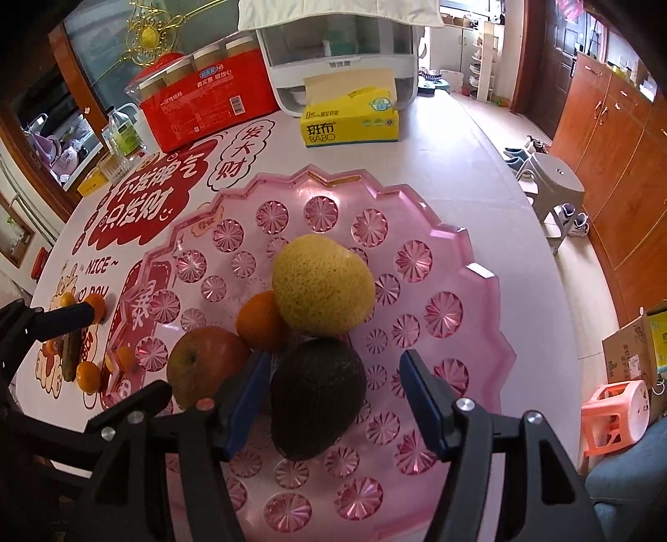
Operator: Calculate the distance from the yellow tissue box at column 350, row 125 to the pink scalloped tray at column 479, row 271. (Unit: cm)
Robot: A straight line from the yellow tissue box at column 350, row 125 to the pink scalloped tray at column 479, row 271 would be 27.0 cm long.
Operator: From the camera, how far is the pink scalloped tray at column 479, row 271, in cm?
Robot: Seen from the camera, the pink scalloped tray at column 479, row 271 lies at a depth of 13.4 cm.
Operator: Let me know whether the yellow pear at column 322, row 283 is farther from the camera than 21 cm. (Y/N)
Robot: N
